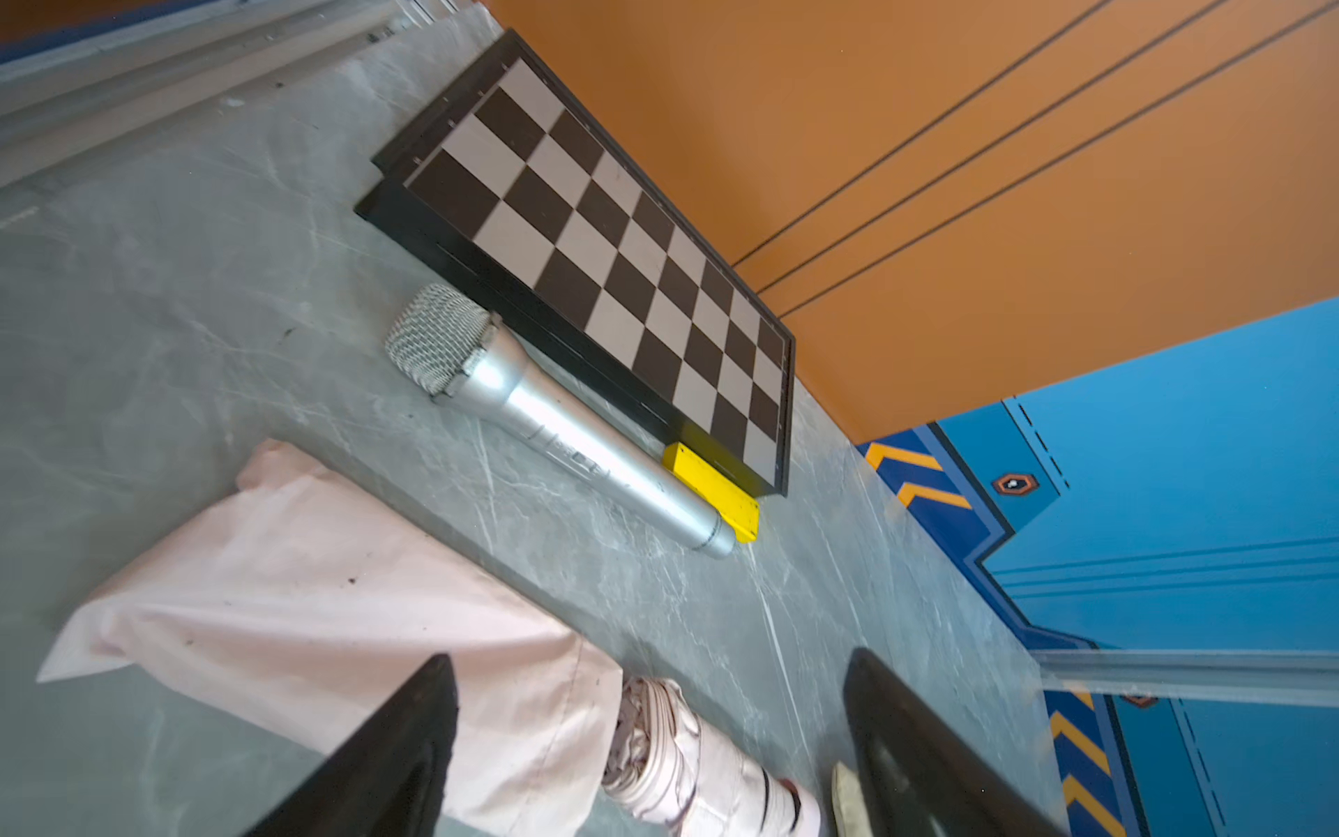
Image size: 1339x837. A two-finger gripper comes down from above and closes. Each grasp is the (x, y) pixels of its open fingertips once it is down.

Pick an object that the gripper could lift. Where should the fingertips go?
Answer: [[504, 488], [559, 377]]

